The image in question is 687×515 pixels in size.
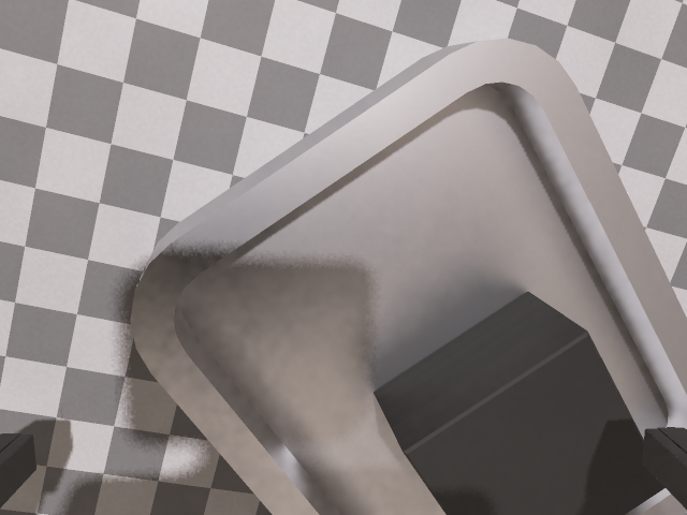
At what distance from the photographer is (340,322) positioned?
0.443 feet

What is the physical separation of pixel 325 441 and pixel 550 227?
0.225 feet

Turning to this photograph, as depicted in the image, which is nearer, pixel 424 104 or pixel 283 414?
pixel 424 104

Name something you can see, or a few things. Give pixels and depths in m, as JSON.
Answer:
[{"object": "tray", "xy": [409, 278], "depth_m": 0.135}, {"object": "block", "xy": [520, 421], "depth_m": 0.120}]

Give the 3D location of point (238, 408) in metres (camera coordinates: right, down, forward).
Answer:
(-0.021, 0.030, 0.126)

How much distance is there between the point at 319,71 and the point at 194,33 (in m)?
0.02

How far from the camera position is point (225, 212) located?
11.1 centimetres

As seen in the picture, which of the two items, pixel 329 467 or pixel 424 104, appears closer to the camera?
pixel 424 104

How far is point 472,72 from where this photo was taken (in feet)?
0.37

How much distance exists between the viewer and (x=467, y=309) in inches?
5.50

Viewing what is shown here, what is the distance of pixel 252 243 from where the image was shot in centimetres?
12.7

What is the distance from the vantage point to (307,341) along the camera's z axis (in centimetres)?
13.5

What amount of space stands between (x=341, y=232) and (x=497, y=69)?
1.70 inches

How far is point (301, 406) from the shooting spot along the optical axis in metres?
0.14

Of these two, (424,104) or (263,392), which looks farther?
(263,392)

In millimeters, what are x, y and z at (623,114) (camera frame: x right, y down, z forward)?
(61, -31, 138)

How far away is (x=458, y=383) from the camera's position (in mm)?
126

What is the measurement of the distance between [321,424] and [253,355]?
0.02 m
